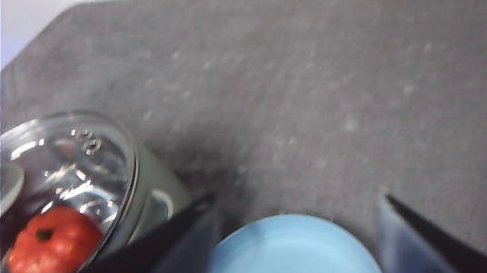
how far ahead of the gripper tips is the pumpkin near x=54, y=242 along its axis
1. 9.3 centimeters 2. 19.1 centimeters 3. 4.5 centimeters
2. 19.1 centimeters
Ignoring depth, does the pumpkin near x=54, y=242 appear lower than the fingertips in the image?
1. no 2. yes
2. yes
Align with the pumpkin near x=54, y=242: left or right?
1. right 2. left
2. left
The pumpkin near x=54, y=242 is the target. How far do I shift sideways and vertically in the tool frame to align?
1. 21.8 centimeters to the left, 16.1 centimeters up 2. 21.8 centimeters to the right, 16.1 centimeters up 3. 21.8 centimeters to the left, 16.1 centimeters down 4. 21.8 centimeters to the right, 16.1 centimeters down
3. 21.8 centimeters to the left, 16.1 centimeters down
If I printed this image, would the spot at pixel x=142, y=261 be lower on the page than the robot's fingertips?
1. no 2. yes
2. yes
